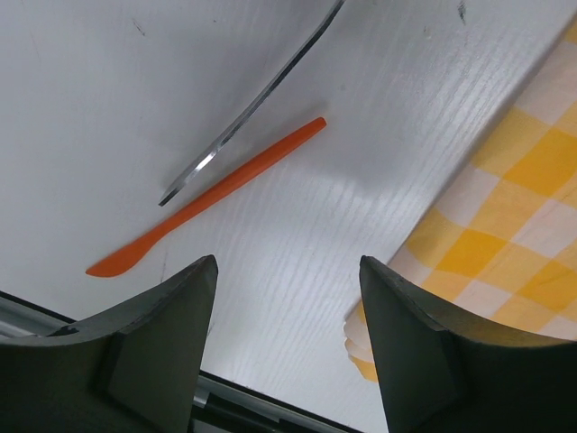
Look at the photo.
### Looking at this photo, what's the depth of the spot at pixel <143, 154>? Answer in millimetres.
178

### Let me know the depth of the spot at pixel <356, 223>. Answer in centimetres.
18

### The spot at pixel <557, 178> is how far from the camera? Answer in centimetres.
14

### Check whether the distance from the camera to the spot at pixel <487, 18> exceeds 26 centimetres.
no

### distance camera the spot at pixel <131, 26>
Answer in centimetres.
15

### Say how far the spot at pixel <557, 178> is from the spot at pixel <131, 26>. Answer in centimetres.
19

